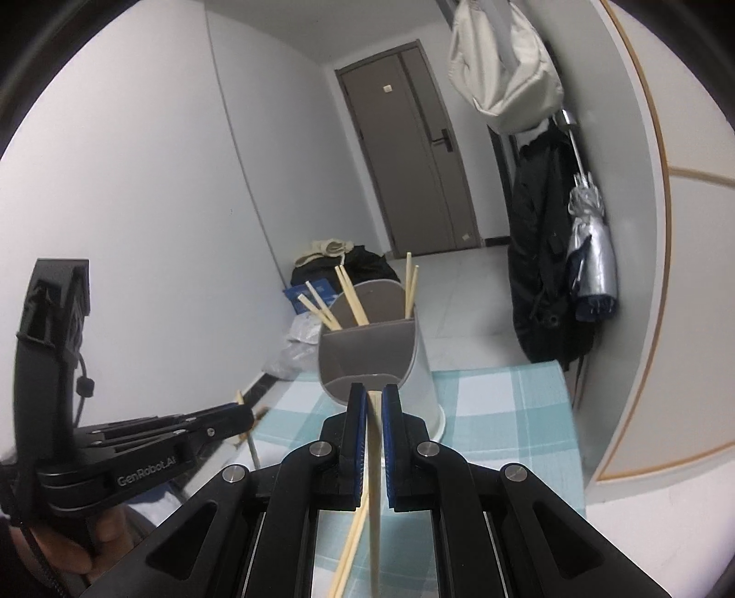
The camera is separated from pixel (362,405) by 10.6cm.
Of the two, pixel (327,188) and pixel (161,330), the one nearest the camera is pixel (161,330).
In this photo, of pixel (359,426) and pixel (192,383), the more distant one is pixel (192,383).
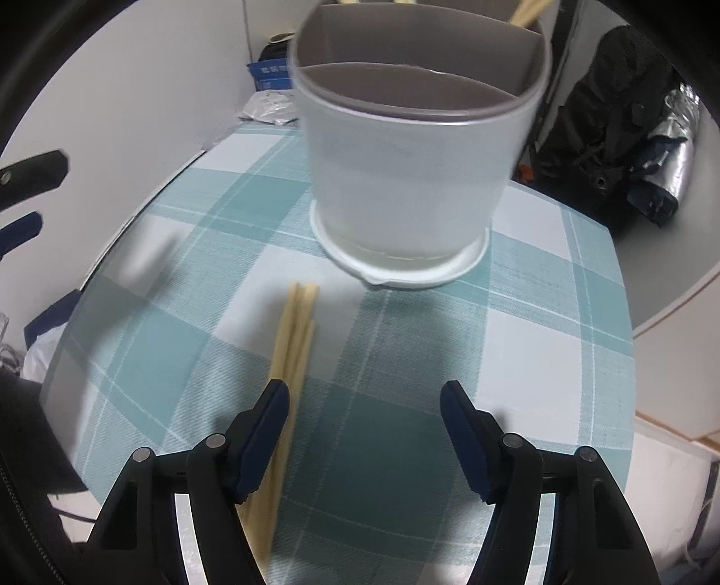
The camera is separated from pixel (250,286) by 15.6cm.
Of the two, pixel (431,200) and pixel (410,312), the one nearest the camera is pixel (431,200).
In this photo, of pixel (141,273) and pixel (359,96), the more distant one is pixel (141,273).
